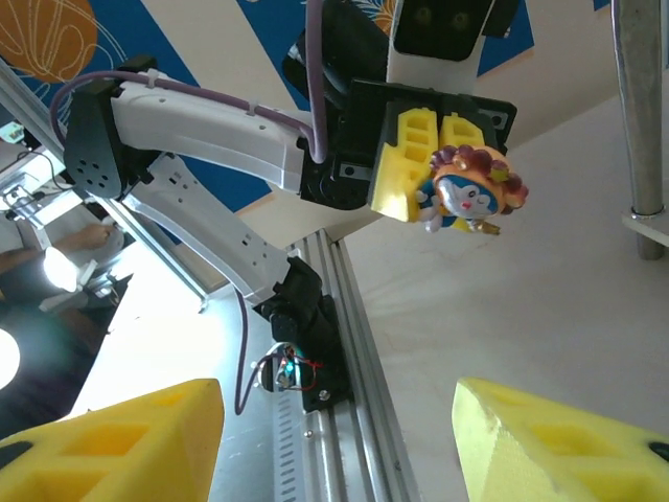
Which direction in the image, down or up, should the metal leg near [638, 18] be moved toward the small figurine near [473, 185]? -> down
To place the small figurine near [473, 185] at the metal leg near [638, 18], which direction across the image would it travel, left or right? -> right
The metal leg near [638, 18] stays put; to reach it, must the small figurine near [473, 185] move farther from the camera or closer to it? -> farther
